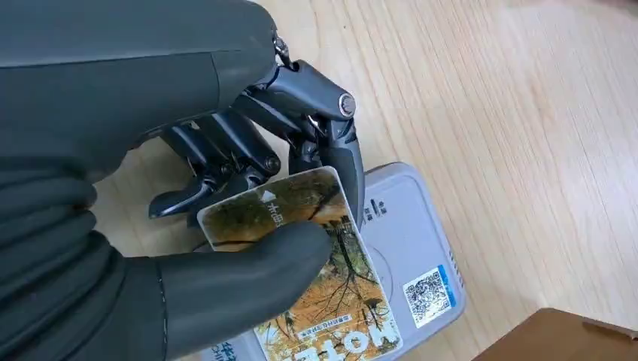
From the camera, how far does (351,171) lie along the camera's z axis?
0.456 ft
